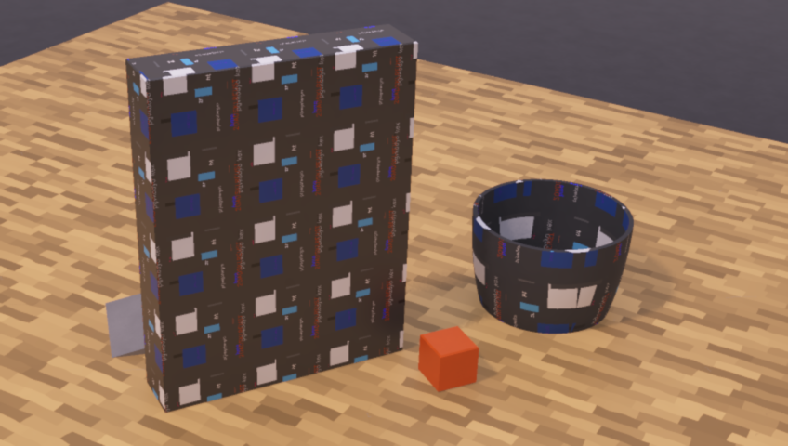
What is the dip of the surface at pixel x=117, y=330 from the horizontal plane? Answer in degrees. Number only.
12
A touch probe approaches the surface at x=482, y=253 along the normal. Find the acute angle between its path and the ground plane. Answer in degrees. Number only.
4
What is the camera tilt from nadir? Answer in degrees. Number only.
62
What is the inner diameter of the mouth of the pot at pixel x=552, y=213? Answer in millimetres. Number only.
113
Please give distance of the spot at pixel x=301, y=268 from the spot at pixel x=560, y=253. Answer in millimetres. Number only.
188
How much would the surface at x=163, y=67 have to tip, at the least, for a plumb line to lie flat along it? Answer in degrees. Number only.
90
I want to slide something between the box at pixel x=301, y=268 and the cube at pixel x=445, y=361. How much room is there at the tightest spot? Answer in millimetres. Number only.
25
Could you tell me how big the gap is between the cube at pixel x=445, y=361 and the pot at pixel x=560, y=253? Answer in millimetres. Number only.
58
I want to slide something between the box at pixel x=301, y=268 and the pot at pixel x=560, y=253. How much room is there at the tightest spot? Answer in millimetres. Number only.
74
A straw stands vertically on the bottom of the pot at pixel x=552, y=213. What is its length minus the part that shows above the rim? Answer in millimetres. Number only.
71
